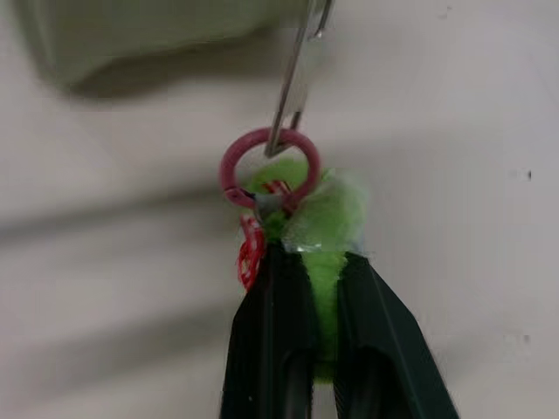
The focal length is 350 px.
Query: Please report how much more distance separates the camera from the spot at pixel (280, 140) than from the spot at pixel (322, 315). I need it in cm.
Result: ~2.5 cm
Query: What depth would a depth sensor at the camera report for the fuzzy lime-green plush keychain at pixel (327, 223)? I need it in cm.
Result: ~8.5 cm
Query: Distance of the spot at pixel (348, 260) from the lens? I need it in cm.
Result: ~7.8 cm
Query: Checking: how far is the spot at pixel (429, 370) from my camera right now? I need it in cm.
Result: ~5.9 cm
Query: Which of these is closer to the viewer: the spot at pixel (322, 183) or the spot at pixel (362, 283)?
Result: the spot at pixel (362, 283)
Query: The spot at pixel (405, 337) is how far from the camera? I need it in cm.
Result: ~6.3 cm
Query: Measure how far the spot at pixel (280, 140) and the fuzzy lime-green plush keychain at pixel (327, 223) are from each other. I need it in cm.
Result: ~2.7 cm
